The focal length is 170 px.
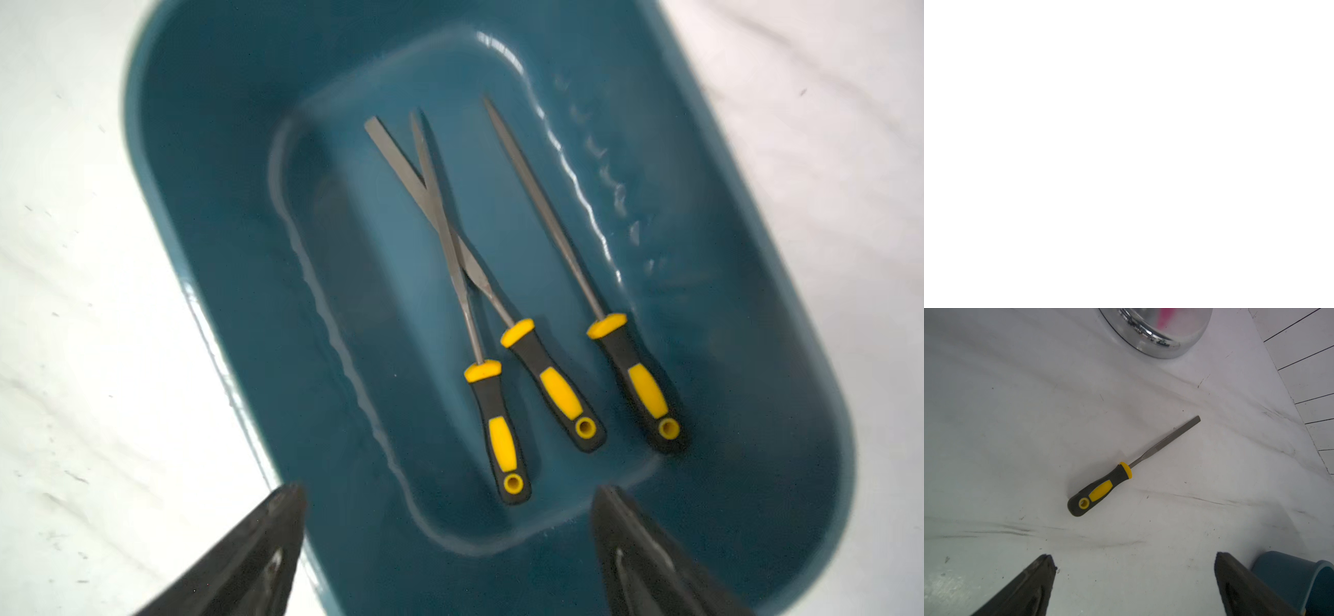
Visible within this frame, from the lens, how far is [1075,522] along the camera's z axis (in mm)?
150

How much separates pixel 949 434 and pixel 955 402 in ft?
0.07

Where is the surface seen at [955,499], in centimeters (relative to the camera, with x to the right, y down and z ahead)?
(-11.8, 2.4, 11.6)

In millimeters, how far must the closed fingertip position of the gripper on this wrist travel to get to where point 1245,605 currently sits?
55

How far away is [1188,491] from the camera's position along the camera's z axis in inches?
8.27

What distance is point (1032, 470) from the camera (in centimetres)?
13.7

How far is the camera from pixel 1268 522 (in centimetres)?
28.7

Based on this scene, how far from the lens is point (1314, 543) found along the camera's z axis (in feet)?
1.19

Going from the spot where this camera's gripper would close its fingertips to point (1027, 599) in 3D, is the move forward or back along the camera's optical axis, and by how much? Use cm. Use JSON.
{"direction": "back", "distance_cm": 2.0}

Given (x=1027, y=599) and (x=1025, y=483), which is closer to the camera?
(x=1027, y=599)

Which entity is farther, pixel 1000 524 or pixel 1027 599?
pixel 1000 524

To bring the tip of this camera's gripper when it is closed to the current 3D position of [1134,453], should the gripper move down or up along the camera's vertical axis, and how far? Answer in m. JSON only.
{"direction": "up", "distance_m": 0.058}

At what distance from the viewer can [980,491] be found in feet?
0.40

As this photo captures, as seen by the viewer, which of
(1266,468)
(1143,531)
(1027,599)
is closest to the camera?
(1027,599)

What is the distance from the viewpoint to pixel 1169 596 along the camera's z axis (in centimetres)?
19.5

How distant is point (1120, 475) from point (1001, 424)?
3.93 inches

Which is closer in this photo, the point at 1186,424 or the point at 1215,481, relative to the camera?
the point at 1186,424

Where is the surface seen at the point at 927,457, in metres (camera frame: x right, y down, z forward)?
(-0.130, -0.003, 0.110)

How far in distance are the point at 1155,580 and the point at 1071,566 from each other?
9.5cm

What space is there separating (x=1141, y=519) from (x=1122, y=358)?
156mm

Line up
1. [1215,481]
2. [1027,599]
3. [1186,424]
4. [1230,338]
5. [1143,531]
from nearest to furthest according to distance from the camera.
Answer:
[1027,599] → [1143,531] → [1186,424] → [1215,481] → [1230,338]

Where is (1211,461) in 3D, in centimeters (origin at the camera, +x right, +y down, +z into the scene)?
(10.8, -0.1, 22.9)

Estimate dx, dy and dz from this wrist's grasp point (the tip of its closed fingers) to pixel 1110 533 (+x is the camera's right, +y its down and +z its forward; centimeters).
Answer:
(-1.6, 1.4, 7.0)

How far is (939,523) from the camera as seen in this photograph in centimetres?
11.2

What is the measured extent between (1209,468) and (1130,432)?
4.83 inches

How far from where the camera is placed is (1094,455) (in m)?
0.16

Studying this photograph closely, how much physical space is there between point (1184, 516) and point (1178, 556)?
0.04 metres
